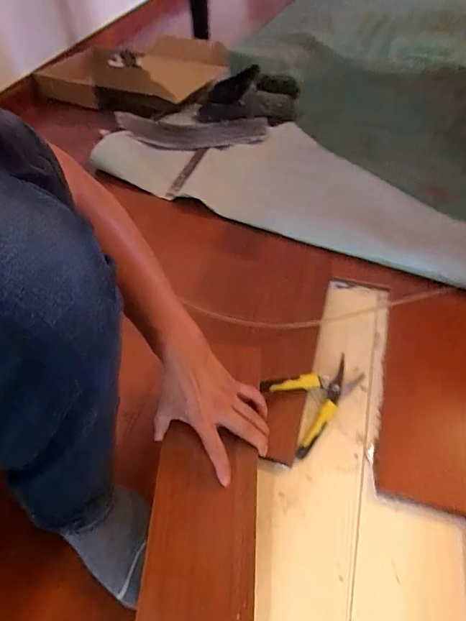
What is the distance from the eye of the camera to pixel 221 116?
4.162 ft

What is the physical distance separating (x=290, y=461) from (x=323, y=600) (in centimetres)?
17.3

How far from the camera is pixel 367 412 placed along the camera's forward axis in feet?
2.222

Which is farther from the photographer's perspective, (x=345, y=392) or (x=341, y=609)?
(x=345, y=392)

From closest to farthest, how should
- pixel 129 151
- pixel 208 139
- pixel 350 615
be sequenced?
pixel 350 615 → pixel 129 151 → pixel 208 139

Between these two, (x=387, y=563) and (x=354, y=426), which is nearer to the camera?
(x=387, y=563)

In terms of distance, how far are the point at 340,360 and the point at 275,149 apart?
0.760 metres

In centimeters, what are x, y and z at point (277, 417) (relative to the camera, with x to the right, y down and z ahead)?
(7.1, 16.9, 63.7)

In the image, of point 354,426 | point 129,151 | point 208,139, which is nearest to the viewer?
point 354,426

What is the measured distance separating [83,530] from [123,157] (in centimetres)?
92.9

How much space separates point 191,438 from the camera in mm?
545

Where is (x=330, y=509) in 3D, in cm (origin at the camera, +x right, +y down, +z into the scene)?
(13.7, 28.2, 57.1)

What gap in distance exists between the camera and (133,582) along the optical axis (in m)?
0.478

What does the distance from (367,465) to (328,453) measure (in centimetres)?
6.0

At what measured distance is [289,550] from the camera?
0.548m

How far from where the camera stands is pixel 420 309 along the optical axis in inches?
31.42

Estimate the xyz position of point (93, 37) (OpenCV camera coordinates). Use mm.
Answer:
(-553, -1087, 1607)

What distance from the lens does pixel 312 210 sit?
3.821 feet

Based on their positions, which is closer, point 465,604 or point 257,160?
point 465,604

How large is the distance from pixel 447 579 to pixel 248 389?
345 millimetres

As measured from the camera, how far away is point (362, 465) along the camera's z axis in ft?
2.007

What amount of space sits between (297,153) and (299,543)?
1.020 meters

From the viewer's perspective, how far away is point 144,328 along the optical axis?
502 mm
